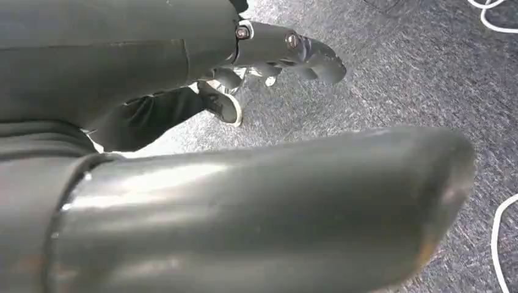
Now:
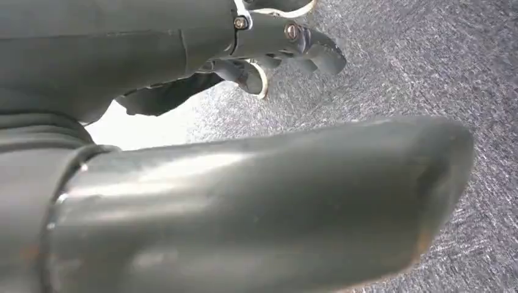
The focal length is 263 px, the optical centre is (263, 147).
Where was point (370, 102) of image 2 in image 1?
[336, 127]
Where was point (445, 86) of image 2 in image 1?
[398, 111]
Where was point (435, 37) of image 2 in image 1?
[386, 67]
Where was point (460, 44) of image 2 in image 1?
[408, 74]
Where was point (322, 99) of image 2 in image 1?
[293, 125]
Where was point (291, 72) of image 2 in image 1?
[264, 100]
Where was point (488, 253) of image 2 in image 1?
[445, 262]
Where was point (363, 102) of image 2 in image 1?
[330, 127]
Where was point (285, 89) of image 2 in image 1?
[259, 117]
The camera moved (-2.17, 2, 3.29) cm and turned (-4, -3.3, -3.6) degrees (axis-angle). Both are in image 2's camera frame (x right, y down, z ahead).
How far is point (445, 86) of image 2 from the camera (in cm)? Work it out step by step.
In image 1: (398, 111)
Lens distortion: small
Without the rotation = (398, 111) rotated by (4, 3.3, 3.6) degrees = (422, 100)
Shift in x = 422 - 445 = -23 px
Pixels from centre = 422 - 263 = 159 px
Depth = (focal length * move right - pixels from centre * move ahead) / shift = (263 * (-2.17) - 159 * 3.29) / (-23) = (-570.71 - 523.11) / (-23) = -1093.82 / (-23) = 47.6 cm
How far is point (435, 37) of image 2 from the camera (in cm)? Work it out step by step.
In image 1: (386, 67)
Lens distortion: small
Without the rotation = (386, 67) rotated by (4, 3.3, 3.6) degrees = (414, 53)
Shift in x = 414 - 435 = -21 px
Pixels from centre = 414 - 263 = 151 px
Depth = (focal length * move right - pixels from centre * move ahead) / shift = (263 * (-2.17) - 151 * 3.29) / (-21) = (-570.71 - 496.79) / (-21) = -1067.5 / (-21) = 50.8 cm
